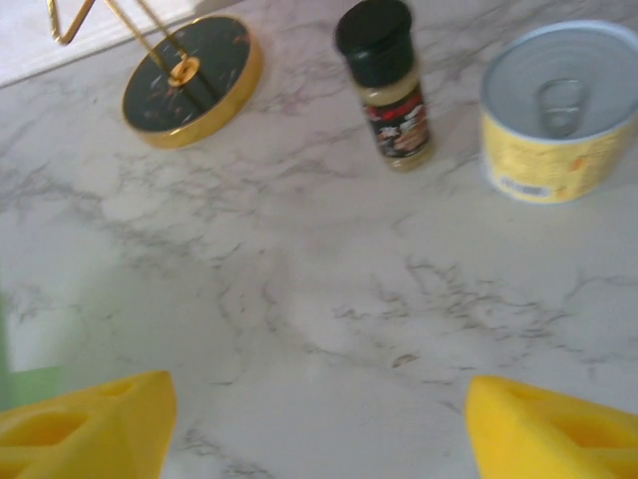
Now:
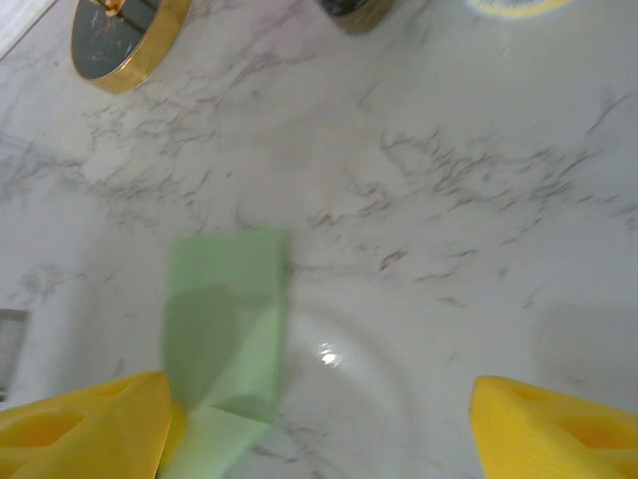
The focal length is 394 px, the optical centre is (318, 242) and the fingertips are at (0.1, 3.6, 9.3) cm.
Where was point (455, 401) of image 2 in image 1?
out of view
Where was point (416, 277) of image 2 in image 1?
[423, 380]
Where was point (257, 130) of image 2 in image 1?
[297, 221]
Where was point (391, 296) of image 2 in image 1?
[399, 392]
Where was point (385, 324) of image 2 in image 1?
[391, 415]
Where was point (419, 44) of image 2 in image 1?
[447, 195]
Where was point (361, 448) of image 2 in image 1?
out of view
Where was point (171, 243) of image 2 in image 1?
[188, 299]
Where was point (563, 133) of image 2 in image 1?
[549, 293]
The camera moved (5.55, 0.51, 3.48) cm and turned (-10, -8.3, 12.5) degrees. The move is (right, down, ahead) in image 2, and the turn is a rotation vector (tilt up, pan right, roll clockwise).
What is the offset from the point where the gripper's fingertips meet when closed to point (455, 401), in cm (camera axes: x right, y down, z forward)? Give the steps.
In image 1: out of view, so can't triangulate
Depth by eye: about 16.2 cm
Right of the camera = (x - centre x) * depth / focal length = (455 - 318) * 16.2 / 394 = 5.6 cm
Down from the camera = (y - centre y) * depth / focal length = (401 - 242) * 16.2 / 394 = 6.5 cm
Offset = (right, down, depth) - fingertips = (5.6, 6.5, 16.2) - (0.1, 3.6, 9.3) = (5.5, 2.9, 6.9) cm
Between the fingers? no
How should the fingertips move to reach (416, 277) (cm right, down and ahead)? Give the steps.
In image 1: (423, 380)
Lens distortion: small
Corrected for the turn = (423, 380) rotated by (10, 8.3, -12.5) degrees = (502, 280)
Disparity in x = 502 - 416 = 86 px
Pixels from centre = 502 - 318 = 184 px
Depth = (focal length * move right - pixels from centre * move ahead) / disparity = (394 * 5.55 - 184 * 3.48) / 86 = (2186.7 - 640.32) / 86 = 1546.38 / 86 = 18.0 cm
Right of the camera = (x - centre x) * depth / focal length = (416 - 318) * 18.0 / 394 = 4.5 cm
Down from the camera = (y - centre y) * depth / focal length = (277 - 242) * 18.0 / 394 = 1.6 cm
Offset = (right, down, depth) - fingertips = (4.5, 1.6, 18.0) - (0.1, 3.6, 9.3) = (4.4, -2.0, 8.7) cm
Between the fingers? no
